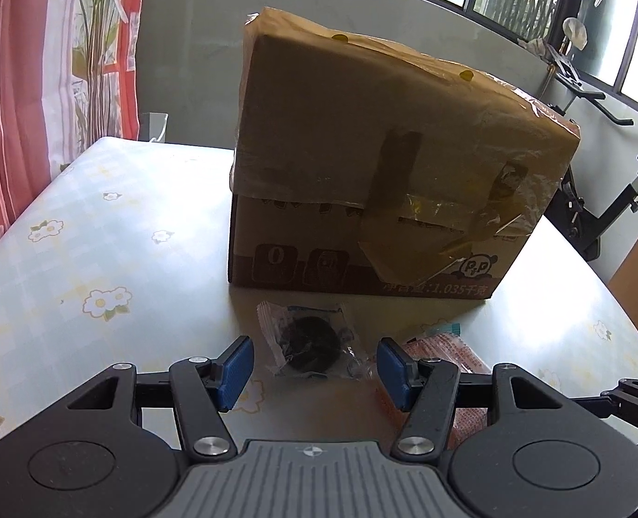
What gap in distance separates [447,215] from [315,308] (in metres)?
0.14

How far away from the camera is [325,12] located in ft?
3.96

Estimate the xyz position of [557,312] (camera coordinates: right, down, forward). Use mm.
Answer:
(323, 72, 385)

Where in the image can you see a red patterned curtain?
(19, 89)

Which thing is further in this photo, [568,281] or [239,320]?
[568,281]

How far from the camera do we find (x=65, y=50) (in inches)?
13.89

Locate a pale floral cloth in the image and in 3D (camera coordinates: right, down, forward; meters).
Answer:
[89, 251], at (-0.231, -0.009, 0.294)

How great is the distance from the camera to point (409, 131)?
0.740 feet

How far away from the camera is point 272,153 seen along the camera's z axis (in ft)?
0.75

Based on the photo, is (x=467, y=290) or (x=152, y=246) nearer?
(x=152, y=246)

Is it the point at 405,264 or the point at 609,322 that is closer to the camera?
the point at 405,264

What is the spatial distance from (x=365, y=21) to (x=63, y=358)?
5.245 ft

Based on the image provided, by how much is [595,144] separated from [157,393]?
6.809 feet

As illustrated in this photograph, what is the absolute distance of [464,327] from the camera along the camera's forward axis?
0.33m

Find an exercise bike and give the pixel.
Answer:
[618, 207]

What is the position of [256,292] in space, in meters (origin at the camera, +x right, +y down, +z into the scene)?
(-0.056, 0.030, 0.306)

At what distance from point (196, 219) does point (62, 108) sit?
0.34 metres

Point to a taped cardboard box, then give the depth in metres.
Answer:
(394,172), 0.248 metres

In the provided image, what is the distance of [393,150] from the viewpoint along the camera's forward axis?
0.23 meters

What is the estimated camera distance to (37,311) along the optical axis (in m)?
0.22

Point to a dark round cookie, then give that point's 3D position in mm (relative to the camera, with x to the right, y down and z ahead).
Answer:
(309, 337), at (-7, 60, 260)

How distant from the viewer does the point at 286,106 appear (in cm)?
20.7
